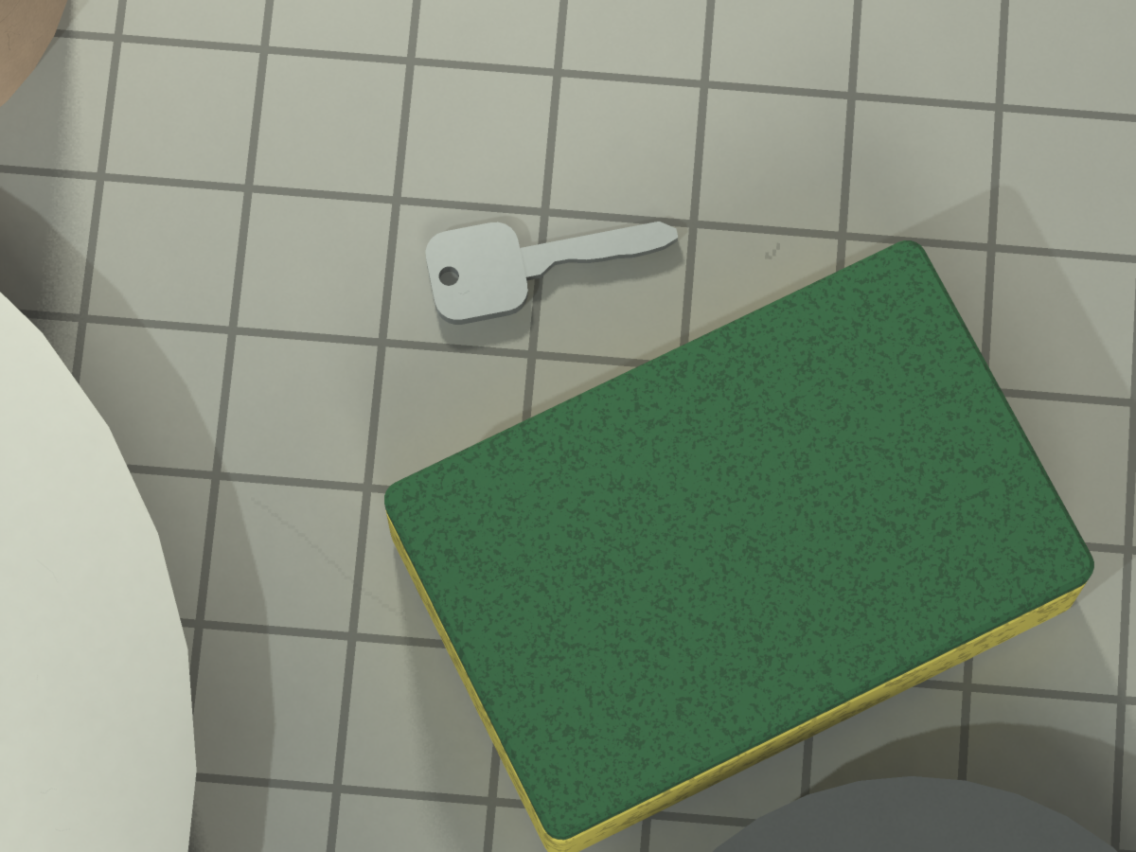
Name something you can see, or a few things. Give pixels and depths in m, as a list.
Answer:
- key (510, 266): 0.706 m

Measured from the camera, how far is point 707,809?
2.235 ft

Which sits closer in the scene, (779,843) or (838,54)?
(779,843)

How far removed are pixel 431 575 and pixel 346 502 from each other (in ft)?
0.132

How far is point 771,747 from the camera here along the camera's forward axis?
670mm

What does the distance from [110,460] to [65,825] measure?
0.069m

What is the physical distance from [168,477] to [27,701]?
53 mm

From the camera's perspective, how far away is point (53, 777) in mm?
670

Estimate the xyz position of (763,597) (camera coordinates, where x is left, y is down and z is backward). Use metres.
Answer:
(-0.036, 0.032, -0.662)

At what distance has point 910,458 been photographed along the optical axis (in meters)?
0.669

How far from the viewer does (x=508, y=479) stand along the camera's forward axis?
0.668m

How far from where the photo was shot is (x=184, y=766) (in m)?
0.662

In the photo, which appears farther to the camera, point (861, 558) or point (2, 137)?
point (2, 137)

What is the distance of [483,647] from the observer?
2.165 ft

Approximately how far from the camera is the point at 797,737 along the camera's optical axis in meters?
0.675

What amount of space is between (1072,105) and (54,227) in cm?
20.5

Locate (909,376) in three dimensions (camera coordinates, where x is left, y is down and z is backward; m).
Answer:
(-0.064, -0.009, -0.673)
